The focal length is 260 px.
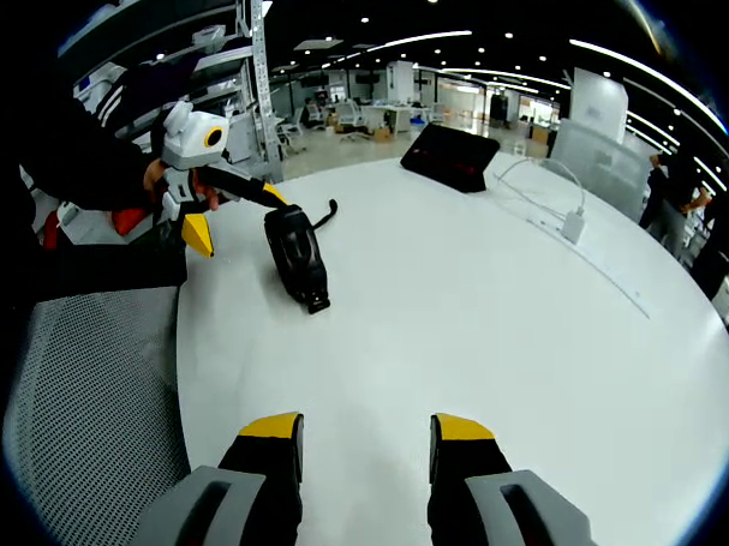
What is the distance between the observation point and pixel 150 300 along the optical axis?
25.1 cm

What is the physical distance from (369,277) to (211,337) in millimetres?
182

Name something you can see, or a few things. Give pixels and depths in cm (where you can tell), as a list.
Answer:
- tape measure (297, 255): 24.7 cm
- mesh chair (88, 391)

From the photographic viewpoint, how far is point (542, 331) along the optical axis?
0.205 m

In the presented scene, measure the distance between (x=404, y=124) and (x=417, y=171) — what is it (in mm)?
4003

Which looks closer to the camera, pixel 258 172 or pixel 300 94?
pixel 258 172

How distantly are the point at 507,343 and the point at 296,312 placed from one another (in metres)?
0.205

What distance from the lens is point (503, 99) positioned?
12.865 ft

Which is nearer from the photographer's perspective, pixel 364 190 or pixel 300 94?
pixel 364 190

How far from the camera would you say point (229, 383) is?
0.184 metres

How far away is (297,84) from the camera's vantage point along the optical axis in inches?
159.10

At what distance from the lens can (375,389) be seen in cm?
18.0

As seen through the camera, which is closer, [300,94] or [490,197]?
[490,197]

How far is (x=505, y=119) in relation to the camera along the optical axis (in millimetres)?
4157

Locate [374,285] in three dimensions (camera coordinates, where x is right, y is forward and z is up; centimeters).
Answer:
(1.0, 26.8, -1.3)

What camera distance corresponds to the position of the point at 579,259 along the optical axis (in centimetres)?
28.8

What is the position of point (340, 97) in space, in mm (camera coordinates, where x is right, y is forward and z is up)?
(-494, 4288, 3588)

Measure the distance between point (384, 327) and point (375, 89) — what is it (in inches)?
222.21
